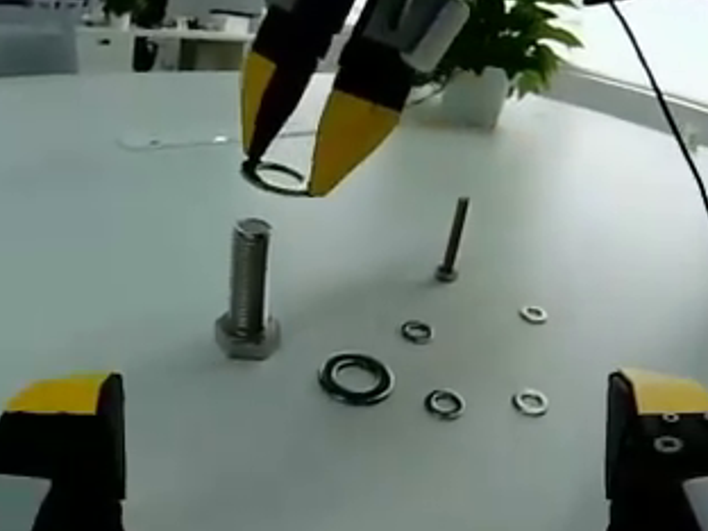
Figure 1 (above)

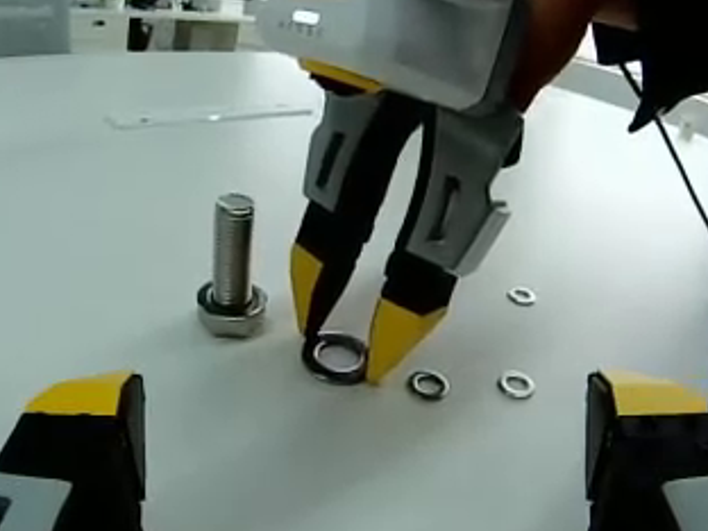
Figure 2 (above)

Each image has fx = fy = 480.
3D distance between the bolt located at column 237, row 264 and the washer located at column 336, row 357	6.7 centimeters
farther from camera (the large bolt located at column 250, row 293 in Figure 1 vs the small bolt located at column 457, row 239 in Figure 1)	The small bolt
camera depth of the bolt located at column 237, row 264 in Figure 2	22.1 centimeters
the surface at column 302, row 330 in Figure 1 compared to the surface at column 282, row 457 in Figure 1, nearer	The surface at column 282, row 457 in Figure 1
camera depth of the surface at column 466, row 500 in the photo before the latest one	17.8 centimeters
